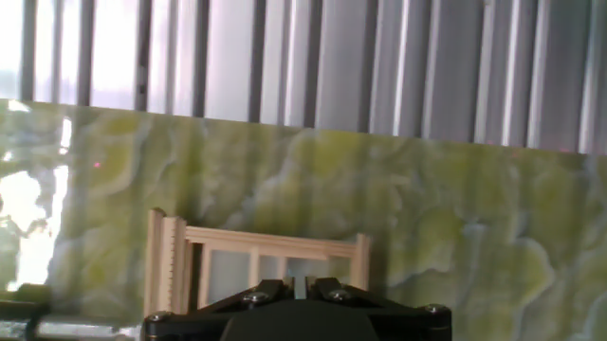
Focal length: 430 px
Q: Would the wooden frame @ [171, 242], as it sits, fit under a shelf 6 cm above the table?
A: Yes
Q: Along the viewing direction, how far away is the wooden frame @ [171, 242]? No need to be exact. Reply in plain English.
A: I'd say 28 cm.
